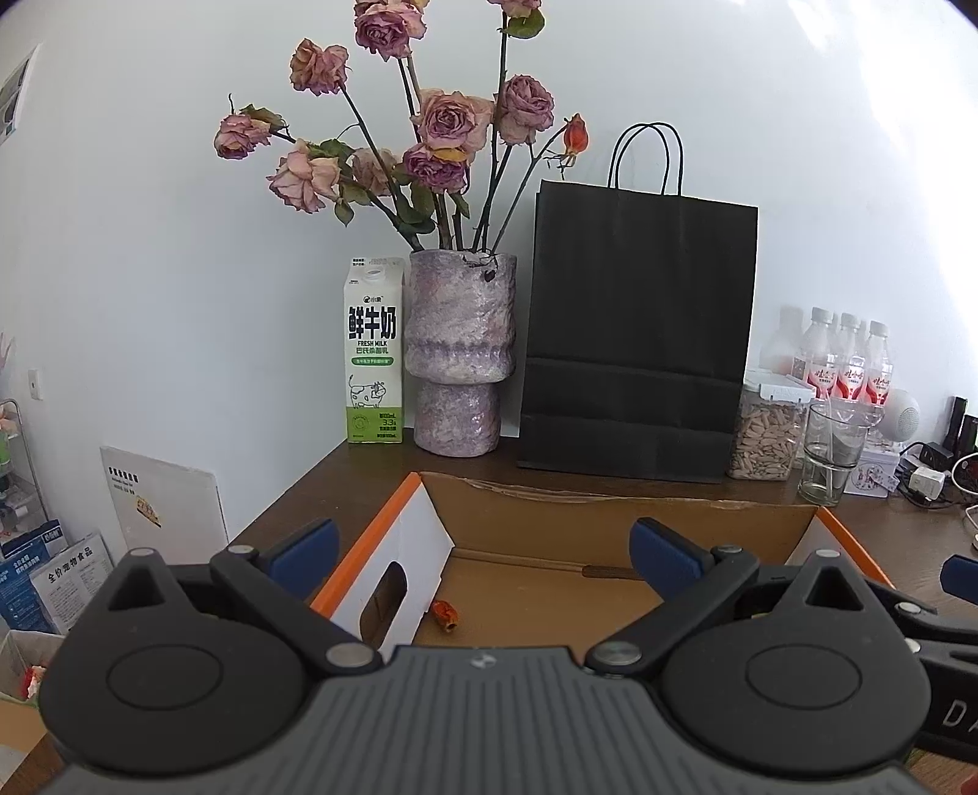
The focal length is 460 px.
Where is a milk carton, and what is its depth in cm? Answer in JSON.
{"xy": [375, 282], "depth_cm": 52.2}
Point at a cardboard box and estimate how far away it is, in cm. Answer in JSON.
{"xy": [538, 567], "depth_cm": 34.0}
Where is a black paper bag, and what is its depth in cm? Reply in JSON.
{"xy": [643, 282], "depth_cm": 46.4}
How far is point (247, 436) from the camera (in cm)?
72.3
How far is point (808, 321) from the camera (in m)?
0.529
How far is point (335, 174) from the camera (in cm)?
38.9
